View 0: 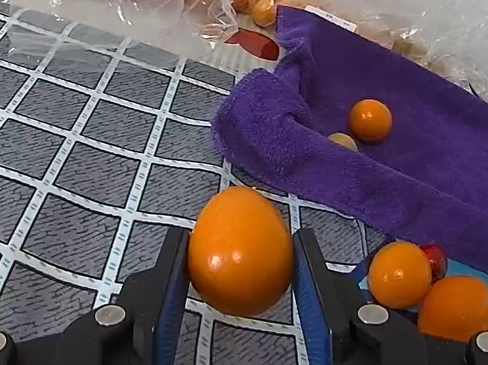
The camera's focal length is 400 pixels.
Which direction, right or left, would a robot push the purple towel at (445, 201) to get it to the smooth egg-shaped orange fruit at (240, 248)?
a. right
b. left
b. left
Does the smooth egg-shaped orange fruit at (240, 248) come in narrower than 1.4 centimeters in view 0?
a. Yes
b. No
b. No
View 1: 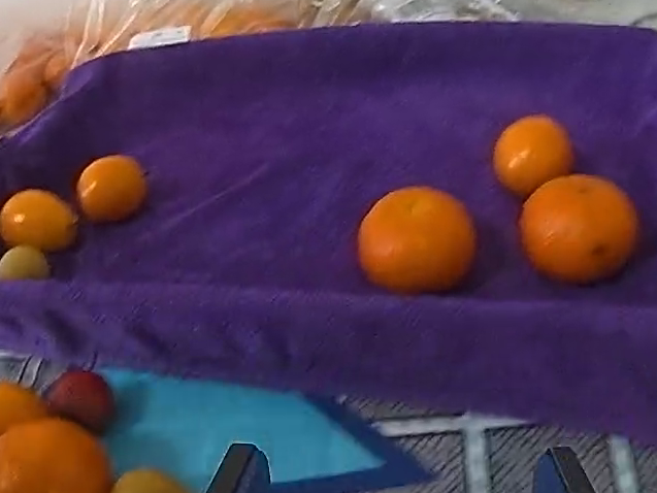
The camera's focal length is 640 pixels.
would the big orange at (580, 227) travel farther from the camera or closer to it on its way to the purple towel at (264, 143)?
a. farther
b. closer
a. farther
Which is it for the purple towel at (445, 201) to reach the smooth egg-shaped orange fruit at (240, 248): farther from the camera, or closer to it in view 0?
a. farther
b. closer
b. closer
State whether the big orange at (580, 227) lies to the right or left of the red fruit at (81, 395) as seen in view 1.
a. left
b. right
b. right
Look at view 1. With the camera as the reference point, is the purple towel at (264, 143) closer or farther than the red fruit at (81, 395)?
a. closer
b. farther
b. farther
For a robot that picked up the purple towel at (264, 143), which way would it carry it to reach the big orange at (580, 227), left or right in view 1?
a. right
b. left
a. right
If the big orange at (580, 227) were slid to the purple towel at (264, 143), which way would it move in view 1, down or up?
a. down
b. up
b. up
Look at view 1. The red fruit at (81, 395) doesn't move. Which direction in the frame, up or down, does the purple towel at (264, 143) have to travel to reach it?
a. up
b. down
b. down
